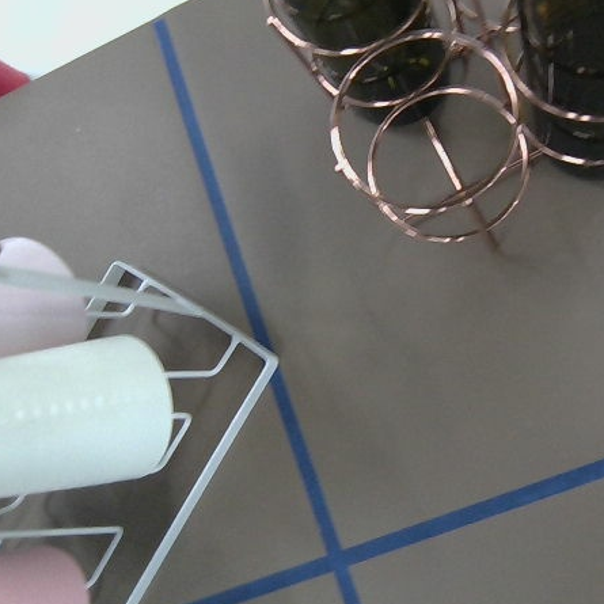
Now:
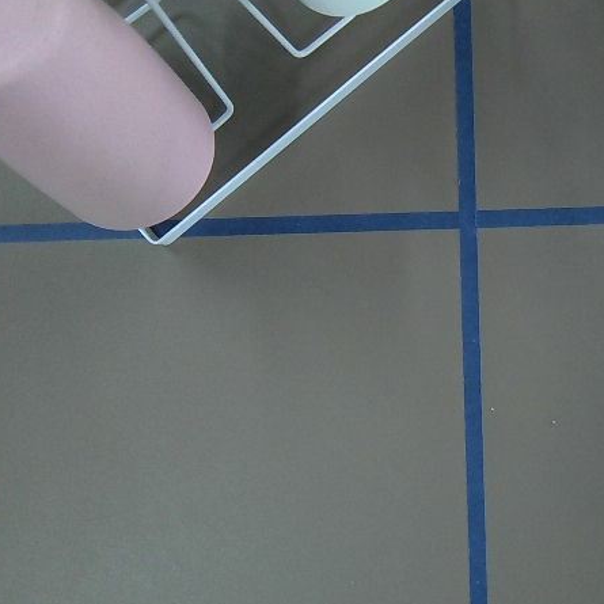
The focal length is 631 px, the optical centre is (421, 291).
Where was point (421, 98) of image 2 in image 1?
[267, 465]
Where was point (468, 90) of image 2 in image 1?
[303, 445]
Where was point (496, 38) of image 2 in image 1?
[311, 393]
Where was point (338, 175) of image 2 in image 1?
[221, 554]
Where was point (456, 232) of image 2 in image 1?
[332, 575]
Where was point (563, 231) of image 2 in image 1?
[422, 546]
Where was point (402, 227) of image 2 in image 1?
[284, 585]
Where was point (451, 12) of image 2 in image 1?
[268, 386]
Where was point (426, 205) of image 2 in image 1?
[298, 559]
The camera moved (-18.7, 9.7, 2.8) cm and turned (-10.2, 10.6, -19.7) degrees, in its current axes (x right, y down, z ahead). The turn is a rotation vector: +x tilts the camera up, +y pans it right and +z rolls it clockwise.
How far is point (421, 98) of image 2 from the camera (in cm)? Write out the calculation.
Same point in image 1: (267, 465)
Lens distortion: small
With the camera's turn undone = (267, 465) rotated by (10.2, -10.6, 19.7) degrees = (110, 274)
Disparity in x = 110 - 421 = -311 px
Pixels from centre = 110 - 421 = -311 px
Depth = (focal length * move right - pixels from centre * move ahead) / disparity = (631 * (-18.7) - (-311) * 2.8) / (-311) = (-11799.7 - (-870.8)) / (-311) = -10928.9 / (-311) = 35.1 cm
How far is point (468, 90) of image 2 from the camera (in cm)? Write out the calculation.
Same point in image 1: (303, 445)
Lens distortion: small
With the camera's turn undone = (303, 445) rotated by (10.2, -10.6, 19.7) degrees = (154, 267)
Disparity in x = 154 - 468 = -314 px
Pixels from centre = 154 - 421 = -267 px
Depth = (focal length * move right - pixels from centre * move ahead) / disparity = (631 * (-18.7) - (-267) * 2.8) / (-314) = (-11799.7 - (-747.6)) / (-314) = -11052.1 / (-314) = 35.2 cm
